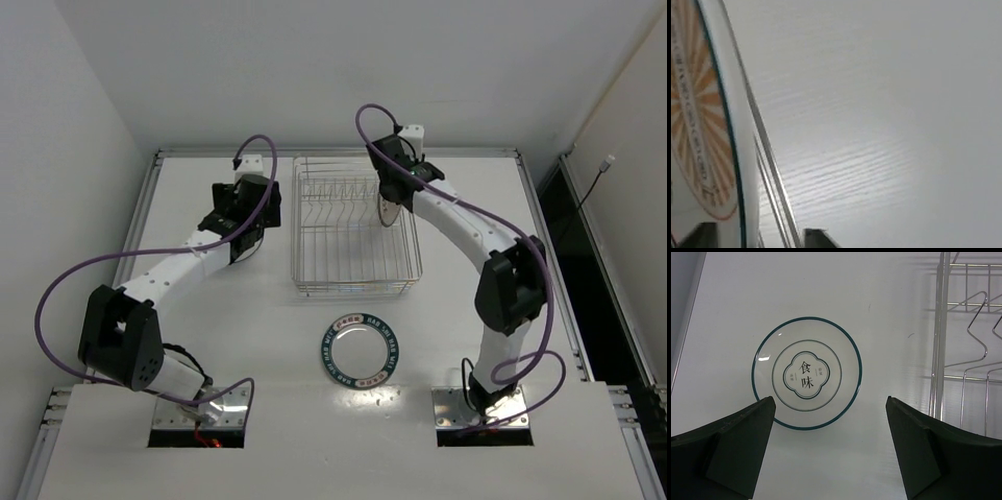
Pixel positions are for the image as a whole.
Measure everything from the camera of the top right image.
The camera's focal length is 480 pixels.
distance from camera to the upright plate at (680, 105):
24 centimetres
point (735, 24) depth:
35 centimetres
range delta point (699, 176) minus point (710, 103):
4 centimetres
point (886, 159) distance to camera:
37 centimetres
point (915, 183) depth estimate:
37 centimetres
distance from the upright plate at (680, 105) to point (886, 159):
18 centimetres
